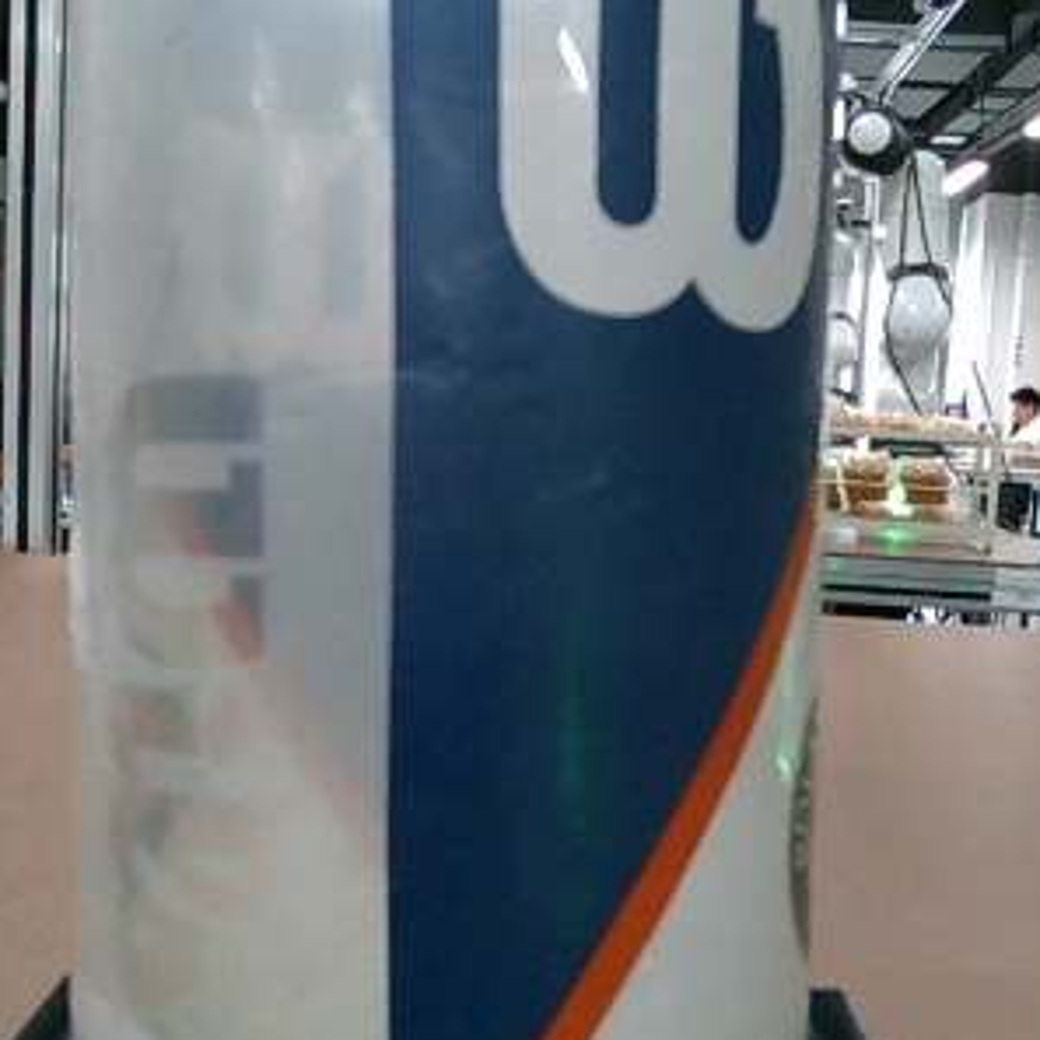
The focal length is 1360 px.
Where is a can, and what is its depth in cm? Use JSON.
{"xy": [463, 562], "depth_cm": 9.7}
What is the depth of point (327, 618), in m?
0.098
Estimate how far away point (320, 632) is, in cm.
9.9
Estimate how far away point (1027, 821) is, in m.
0.573
